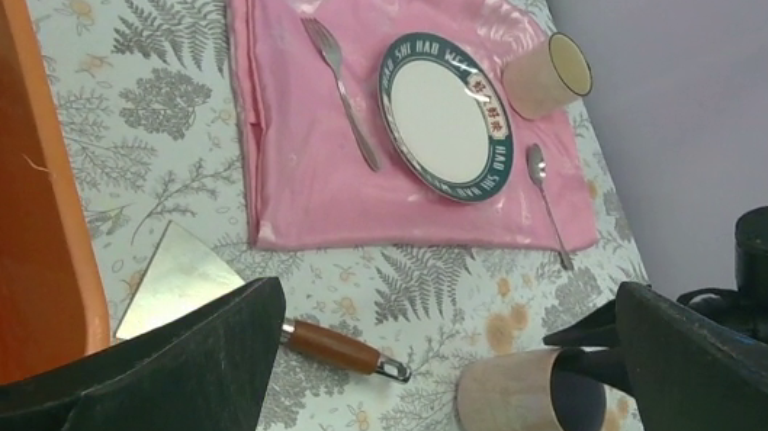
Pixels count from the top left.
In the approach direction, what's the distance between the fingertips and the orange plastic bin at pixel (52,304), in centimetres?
4.2 centimetres.

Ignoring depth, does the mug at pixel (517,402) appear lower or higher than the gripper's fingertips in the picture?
Lower.

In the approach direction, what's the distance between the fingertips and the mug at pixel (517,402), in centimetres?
11.4 centimetres.

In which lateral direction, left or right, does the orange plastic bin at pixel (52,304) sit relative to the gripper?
Left.

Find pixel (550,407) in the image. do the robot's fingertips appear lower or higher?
Higher.

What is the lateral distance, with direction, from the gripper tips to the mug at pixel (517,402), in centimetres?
Right by 5.6 centimetres.

